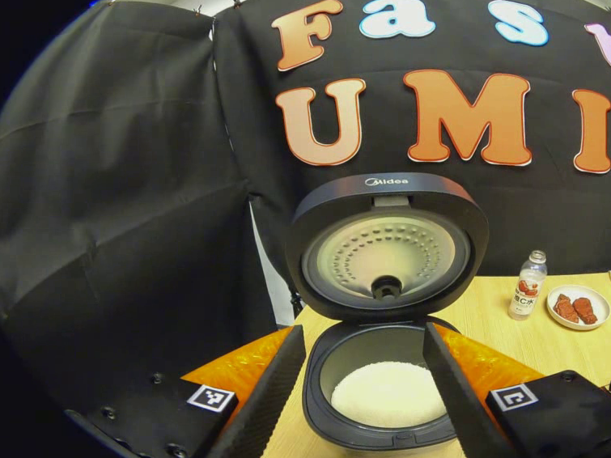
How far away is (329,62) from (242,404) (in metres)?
0.91

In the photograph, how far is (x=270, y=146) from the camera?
0.99 m

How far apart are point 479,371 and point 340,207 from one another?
0.19 meters

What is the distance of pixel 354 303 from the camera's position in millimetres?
362

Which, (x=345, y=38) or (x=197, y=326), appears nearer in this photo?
(x=345, y=38)

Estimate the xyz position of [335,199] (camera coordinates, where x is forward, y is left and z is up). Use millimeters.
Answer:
(233, -27, 31)

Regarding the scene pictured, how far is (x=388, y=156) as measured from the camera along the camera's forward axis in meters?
0.71

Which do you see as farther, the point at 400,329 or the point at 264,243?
the point at 264,243

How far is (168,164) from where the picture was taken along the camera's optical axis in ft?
2.41

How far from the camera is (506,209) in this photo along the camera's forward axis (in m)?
0.56

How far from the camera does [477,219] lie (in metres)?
0.21

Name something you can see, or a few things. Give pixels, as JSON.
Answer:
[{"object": "rice cooker", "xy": [375, 425]}]

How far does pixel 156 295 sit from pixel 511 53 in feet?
4.16

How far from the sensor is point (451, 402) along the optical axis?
0.07 meters

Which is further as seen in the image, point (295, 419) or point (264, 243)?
point (264, 243)

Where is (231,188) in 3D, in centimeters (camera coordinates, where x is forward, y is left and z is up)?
(100.6, 30.2, 18.3)

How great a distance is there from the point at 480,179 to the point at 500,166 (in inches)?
2.89

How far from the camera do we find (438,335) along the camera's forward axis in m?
0.12
